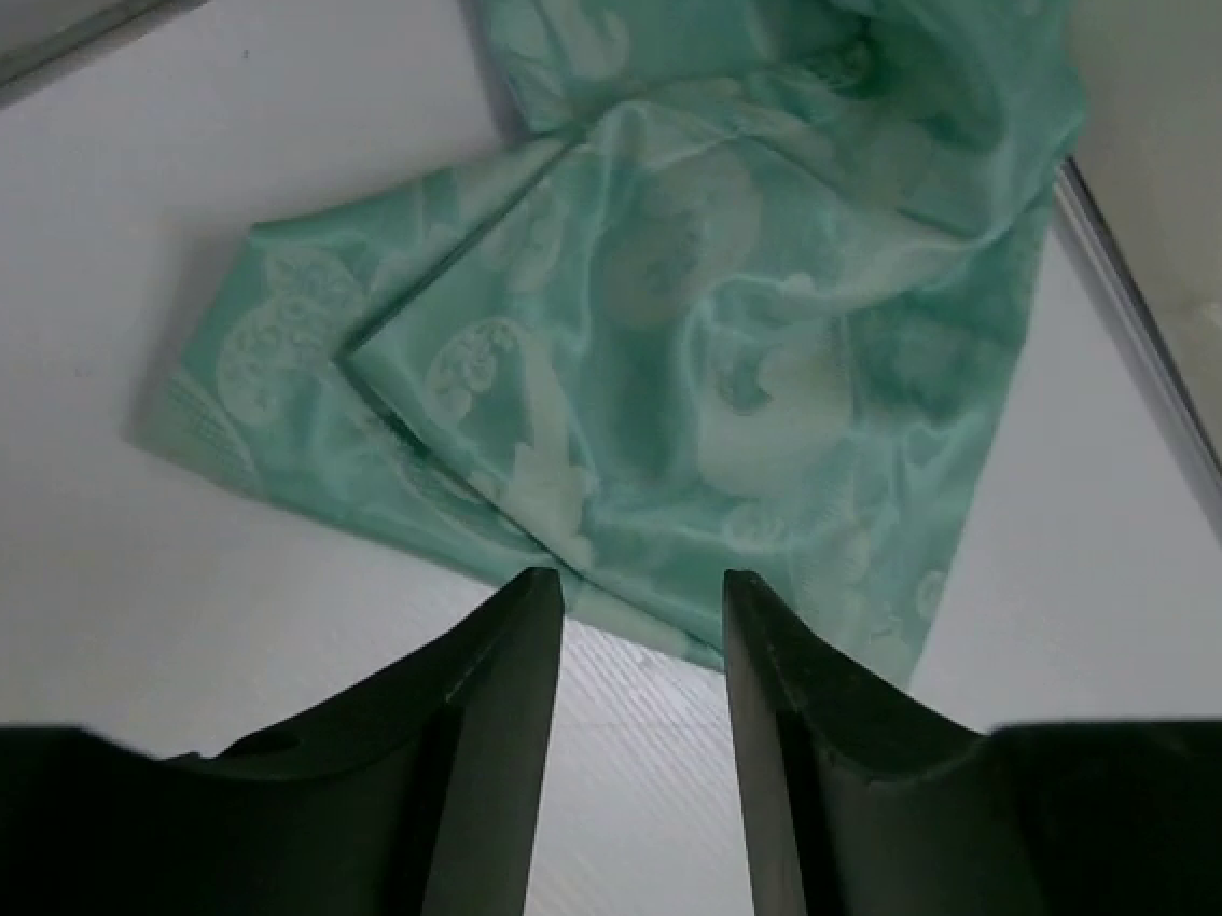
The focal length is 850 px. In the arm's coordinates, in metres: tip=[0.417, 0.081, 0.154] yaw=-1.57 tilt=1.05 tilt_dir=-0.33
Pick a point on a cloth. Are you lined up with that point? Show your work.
Cloth: pixel (686, 339)
Spot straight below the gripper: (445, 571)
Offset right in the picture ≈ 0.063 m
Offset up in the picture ≈ 0.072 m
Picture right, in the arm's axes = (cos(yaw), sin(yaw)) = (cos(-1.57), sin(-1.57)) = (0.001, -1.000)
Picture up, in the arm's axes = (-sin(yaw), cos(yaw)) = (1.000, 0.001)
Move = offset right * picture right + offset up * picture up = 0.063 * (0.001, -1.000) + 0.072 * (1.000, 0.001) = (0.072, -0.063) m
Target = tip + move = (0.417, 0.081) + (0.072, -0.063) = (0.489, 0.018) m
Length of the move = sqrt(0.072^2 + (-0.063)^2) = 0.096 m
Lined up (within 0.02 m)? 0.096 >= 0.02, so no
